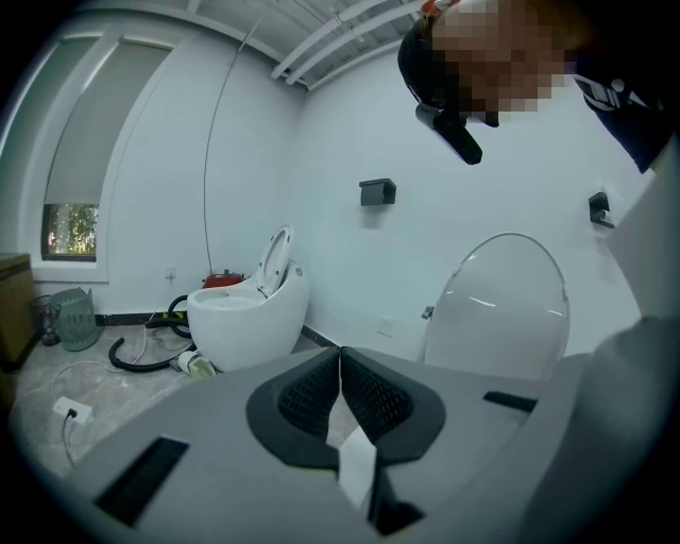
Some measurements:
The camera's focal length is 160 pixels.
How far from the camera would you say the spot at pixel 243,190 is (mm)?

1273 mm.

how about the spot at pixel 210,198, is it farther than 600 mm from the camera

Yes.

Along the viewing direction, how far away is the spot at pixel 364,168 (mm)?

942 mm.

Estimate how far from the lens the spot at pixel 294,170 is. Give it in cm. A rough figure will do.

143 cm.

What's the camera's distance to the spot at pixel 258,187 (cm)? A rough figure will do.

136 cm.

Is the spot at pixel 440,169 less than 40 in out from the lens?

Yes.

